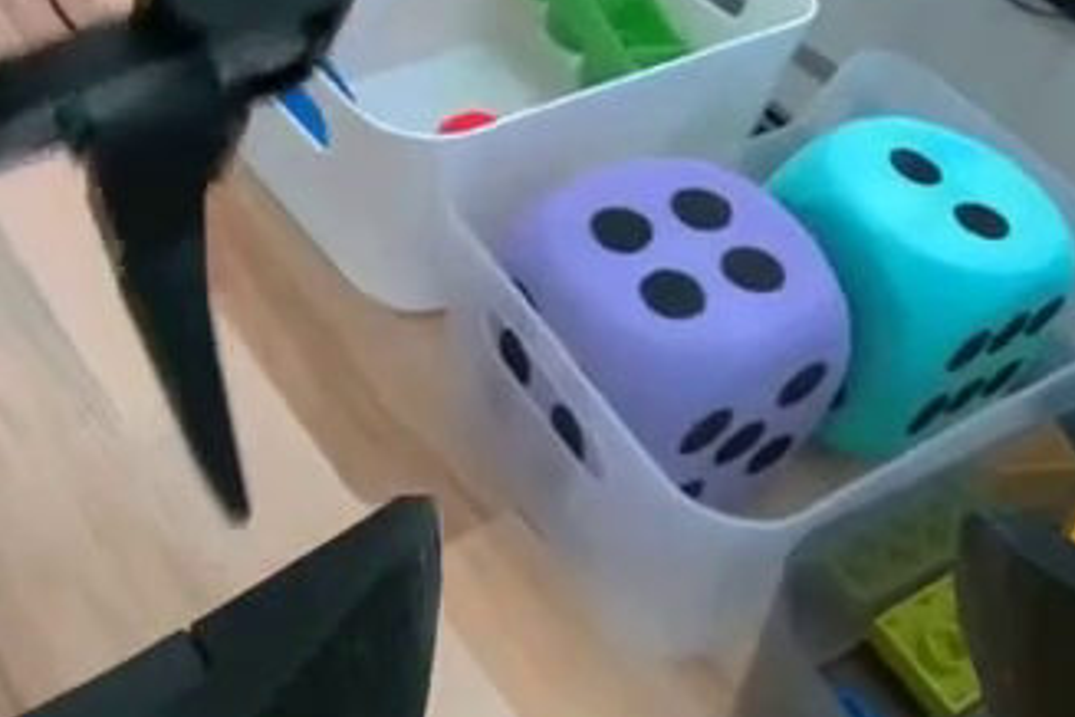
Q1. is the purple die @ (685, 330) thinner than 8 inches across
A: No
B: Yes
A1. B

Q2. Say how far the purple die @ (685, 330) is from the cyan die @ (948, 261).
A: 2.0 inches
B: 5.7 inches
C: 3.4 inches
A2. C

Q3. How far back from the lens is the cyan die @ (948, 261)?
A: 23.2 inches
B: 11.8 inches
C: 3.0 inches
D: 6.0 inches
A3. B

